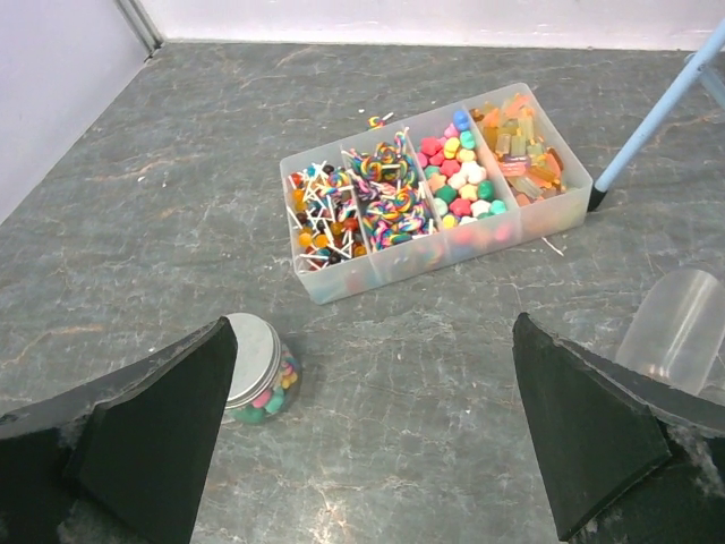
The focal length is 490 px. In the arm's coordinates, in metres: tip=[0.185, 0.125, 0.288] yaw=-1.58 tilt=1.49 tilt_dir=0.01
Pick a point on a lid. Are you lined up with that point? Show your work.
Lid: at (258, 345)
Spot straight below the gripper: (459, 497)
Offset right in the picture ≈ -0.150 m
Offset up in the picture ≈ 0.112 m
Picture right, in the arm's axes = (cos(yaw), sin(yaw)) = (cos(-1.58), sin(-1.58)) = (-0.009, -1.000)
Picture up, in the arm's axes = (-sin(yaw), cos(yaw)) = (1.000, -0.009)
Move = offset right × picture right + offset up × picture up = -0.150 × (-0.009, -1.000) + 0.112 × (1.000, -0.009) = (0.113, 0.149) m
New position = tip + move = (0.185, 0.125) + (0.113, 0.149) = (0.298, 0.274) m
Distance to move = √(0.113² + 0.149²) = 0.187 m
Lined up (within 0.02 m)? 0.187 ≥ 0.02, so no
